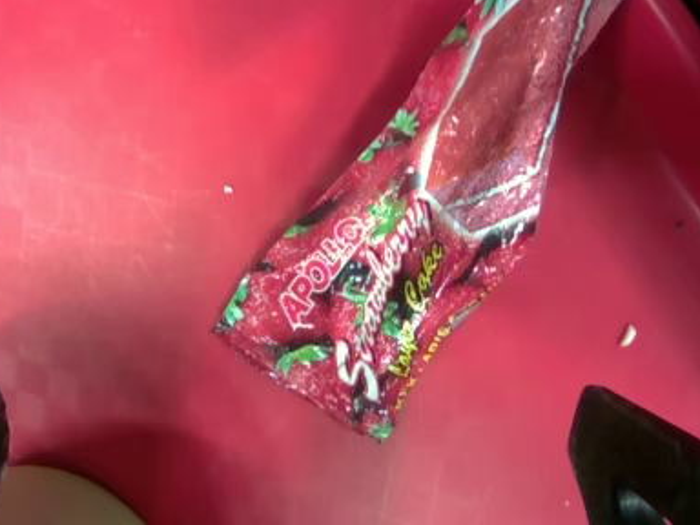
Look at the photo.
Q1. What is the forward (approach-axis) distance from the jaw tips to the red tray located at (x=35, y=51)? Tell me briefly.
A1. Looks like 10.6 cm.

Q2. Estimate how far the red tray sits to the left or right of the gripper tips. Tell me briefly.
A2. 7.6 cm left, more or less.

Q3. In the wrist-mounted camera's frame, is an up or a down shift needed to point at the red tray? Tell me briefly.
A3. Move the hand up.

